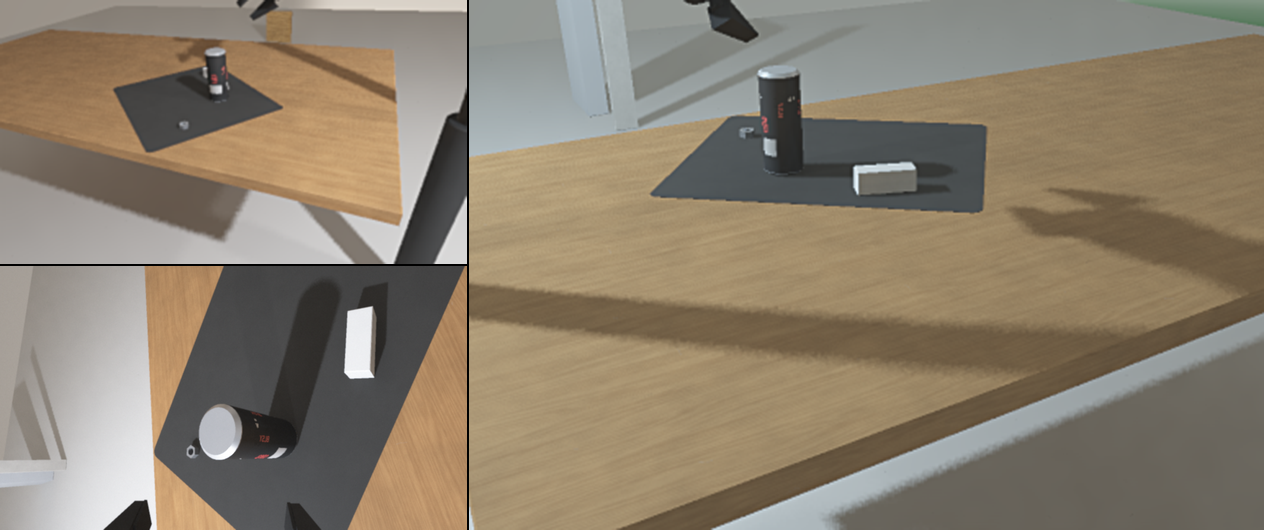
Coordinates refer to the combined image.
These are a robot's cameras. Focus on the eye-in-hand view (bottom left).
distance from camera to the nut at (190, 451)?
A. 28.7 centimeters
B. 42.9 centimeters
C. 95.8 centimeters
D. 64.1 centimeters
B.
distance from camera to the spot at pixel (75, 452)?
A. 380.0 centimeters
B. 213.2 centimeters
B.
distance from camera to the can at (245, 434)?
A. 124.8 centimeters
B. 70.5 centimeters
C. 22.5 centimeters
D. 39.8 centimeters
C.
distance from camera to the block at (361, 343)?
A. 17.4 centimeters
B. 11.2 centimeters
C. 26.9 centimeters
C.
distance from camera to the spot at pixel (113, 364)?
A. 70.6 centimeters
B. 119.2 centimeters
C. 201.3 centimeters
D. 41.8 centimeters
C.
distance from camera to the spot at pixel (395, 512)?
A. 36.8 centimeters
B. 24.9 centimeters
B.
